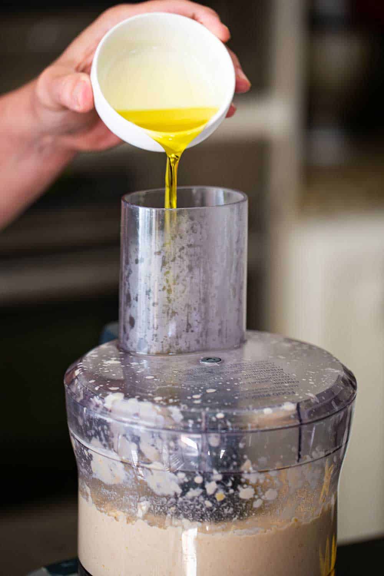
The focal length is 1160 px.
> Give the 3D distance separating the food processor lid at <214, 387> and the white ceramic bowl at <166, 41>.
roughly 9.9 in
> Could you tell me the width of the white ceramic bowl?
I'd estimate 3.6 in.
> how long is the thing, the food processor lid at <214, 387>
6.7 in, roughly.
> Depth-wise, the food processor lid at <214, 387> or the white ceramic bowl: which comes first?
The food processor lid is the nearer one.
